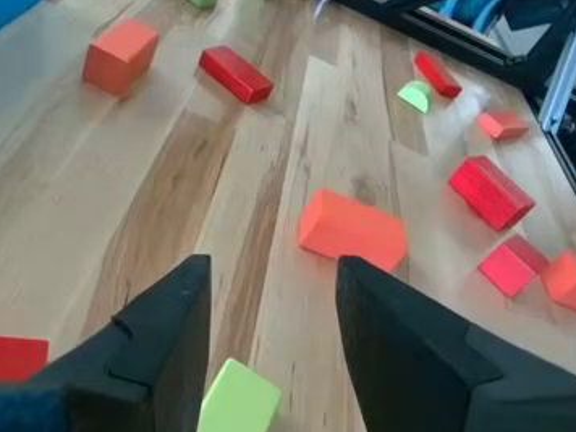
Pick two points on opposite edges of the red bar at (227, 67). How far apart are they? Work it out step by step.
Real size ≈ 6.4 cm
Edge pixels: (206, 50), (265, 98)
Size in the image = √((265 - 206)² + (98 - 50)²) = 76 px
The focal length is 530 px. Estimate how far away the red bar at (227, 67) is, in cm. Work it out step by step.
Depth = focal length · real size / size in the image = 530 · 6.4 / 76 = 44.6 cm
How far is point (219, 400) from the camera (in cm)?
22.3
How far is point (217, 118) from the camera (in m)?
0.403
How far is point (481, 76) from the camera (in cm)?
71.8
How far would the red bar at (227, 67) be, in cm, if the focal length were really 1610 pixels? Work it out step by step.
Depth = focal length · real size / size in the image = 1610 · 6.4 / 76 = 135.6 cm
